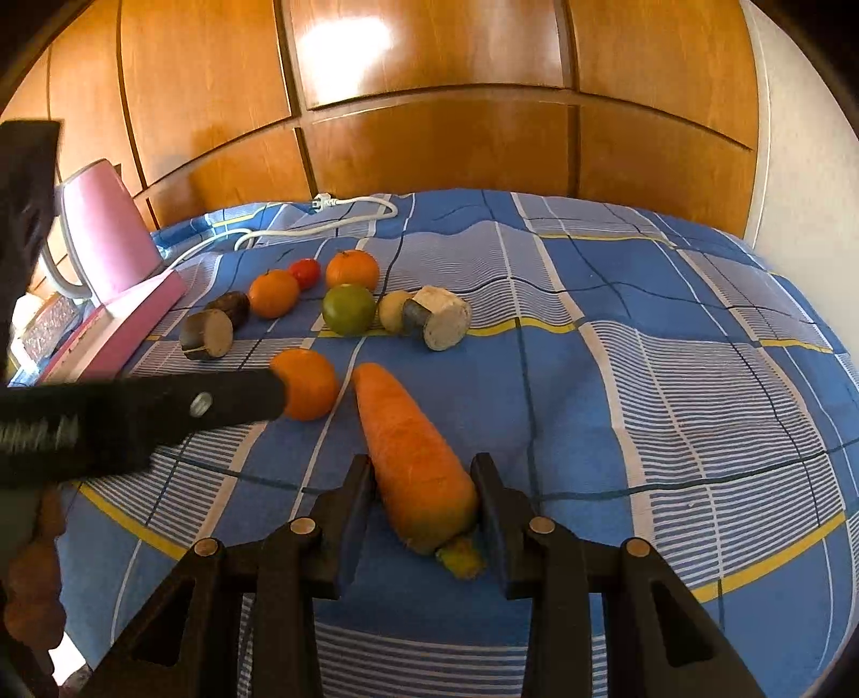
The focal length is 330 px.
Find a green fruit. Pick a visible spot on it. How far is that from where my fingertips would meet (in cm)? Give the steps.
Where the fingertips would meet: pixel (424, 465), depth ≈ 12.9 cm
Green fruit: pixel (347, 306), depth ≈ 18.6 cm
Forward = object depth − fingertip depth = 18.6 − 12.9 = 5.7 cm
Right of the fingertips ≈ -4.4 cm
Down from the fingertips ≈ -7.5 cm
Total distance = √(forward² + right² + down²) = √(5.7² + (-4.4)² + (-7.5)²) = 10.4 cm
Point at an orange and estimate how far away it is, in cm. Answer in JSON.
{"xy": [308, 376], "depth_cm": 13.7}
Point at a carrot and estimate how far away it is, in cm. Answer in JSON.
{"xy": [428, 493], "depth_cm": 9.3}
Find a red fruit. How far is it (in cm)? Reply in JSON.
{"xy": [305, 270], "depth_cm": 24.6}
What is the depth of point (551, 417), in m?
0.13
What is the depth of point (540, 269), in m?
0.24
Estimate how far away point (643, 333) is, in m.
0.17
